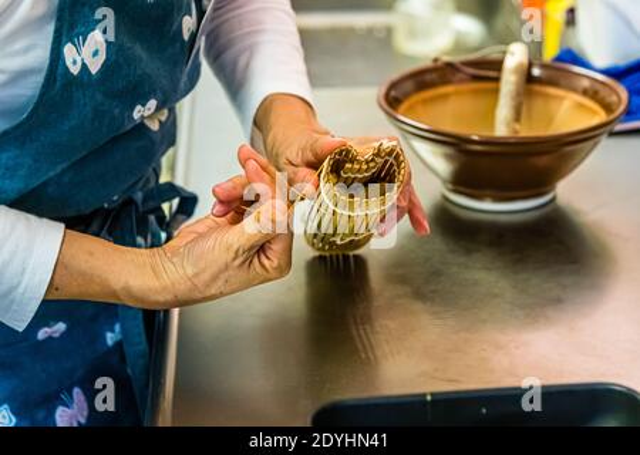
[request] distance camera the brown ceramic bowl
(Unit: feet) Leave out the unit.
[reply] 5.0
